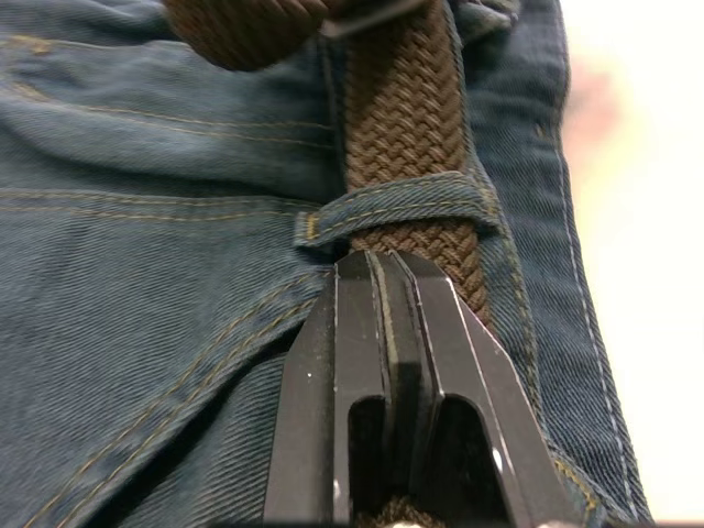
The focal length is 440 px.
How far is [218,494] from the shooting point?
0.078 meters

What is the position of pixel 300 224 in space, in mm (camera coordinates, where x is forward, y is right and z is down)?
(121, -13, -10)

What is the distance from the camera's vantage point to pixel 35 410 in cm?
10.1

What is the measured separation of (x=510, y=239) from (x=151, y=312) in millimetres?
100

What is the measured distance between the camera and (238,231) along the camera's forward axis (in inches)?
5.08

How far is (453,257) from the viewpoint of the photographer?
0.317ft

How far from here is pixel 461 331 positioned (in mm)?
64

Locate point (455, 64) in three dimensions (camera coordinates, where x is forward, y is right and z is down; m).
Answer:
(0.116, 0.029, -0.053)

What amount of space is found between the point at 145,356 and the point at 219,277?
0.090 feet

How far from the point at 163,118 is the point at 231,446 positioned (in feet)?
0.386

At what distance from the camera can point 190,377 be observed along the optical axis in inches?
4.00

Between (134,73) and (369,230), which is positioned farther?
(134,73)

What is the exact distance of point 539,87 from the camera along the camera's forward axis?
0.166 meters

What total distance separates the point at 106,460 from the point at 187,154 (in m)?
0.092

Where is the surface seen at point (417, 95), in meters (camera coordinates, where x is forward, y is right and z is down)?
(0.112, 0.018, -0.043)

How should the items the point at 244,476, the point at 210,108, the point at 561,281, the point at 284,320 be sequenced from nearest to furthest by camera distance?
the point at 244,476 < the point at 284,320 < the point at 561,281 < the point at 210,108

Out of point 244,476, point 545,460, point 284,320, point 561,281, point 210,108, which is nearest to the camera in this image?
point 545,460

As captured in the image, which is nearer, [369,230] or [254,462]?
[254,462]

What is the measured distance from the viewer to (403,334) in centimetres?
6.4

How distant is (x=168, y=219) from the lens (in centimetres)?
13.2

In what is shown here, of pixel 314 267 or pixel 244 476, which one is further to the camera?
pixel 314 267

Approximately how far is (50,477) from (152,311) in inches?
1.67

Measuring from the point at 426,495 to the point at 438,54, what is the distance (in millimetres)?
104
